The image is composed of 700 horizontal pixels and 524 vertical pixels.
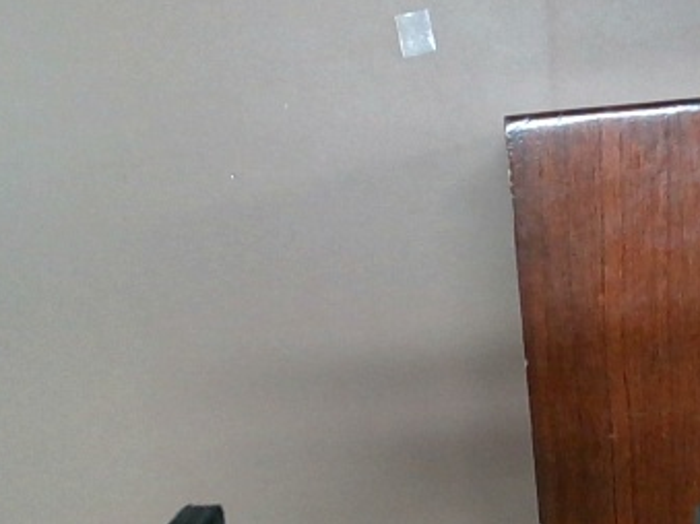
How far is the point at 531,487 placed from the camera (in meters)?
0.579

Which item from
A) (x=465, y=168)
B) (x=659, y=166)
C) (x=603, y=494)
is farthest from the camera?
(x=465, y=168)

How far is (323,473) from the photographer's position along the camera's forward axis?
609mm

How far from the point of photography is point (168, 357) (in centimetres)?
62.2

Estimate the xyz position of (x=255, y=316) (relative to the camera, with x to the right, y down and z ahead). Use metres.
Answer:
(-0.067, 0.040, 0.605)

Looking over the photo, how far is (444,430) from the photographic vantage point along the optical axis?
0.587 m

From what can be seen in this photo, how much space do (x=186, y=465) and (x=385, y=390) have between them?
163 millimetres

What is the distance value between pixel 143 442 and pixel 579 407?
384mm

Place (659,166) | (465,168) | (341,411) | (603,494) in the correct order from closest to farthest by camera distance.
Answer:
1. (659,166)
2. (603,494)
3. (465,168)
4. (341,411)

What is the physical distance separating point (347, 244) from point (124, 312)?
0.175 meters

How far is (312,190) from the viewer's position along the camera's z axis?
0.585m

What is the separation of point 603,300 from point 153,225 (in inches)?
14.50

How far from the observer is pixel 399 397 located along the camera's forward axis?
1.937ft

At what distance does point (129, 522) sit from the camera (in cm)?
64.4

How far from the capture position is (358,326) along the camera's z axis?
23.24 inches

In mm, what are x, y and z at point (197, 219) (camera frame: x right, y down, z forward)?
(-108, -31, 605)

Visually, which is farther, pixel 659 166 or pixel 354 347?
pixel 354 347

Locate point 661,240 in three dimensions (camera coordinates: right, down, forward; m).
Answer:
(0.139, -0.010, 0.341)

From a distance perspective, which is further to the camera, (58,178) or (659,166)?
(58,178)

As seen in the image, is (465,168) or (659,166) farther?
(465,168)

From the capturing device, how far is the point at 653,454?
353 mm

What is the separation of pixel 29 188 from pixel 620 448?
1.536ft

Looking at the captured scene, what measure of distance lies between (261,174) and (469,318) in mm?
182
